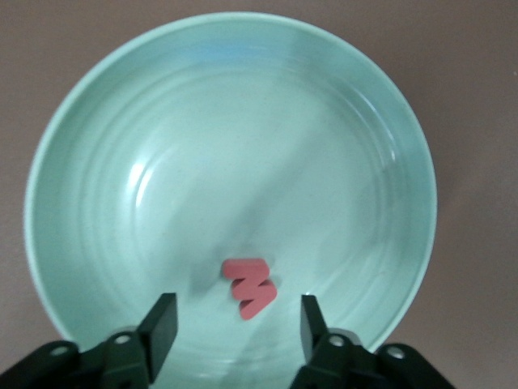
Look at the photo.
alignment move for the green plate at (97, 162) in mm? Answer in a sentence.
Adjust 67 mm left and 77 mm up.
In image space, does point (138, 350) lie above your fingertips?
No.
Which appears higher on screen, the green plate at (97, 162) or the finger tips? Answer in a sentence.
In the photo, the green plate at (97, 162) appears higher than the finger tips.
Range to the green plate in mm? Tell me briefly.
Depth: 148 mm.
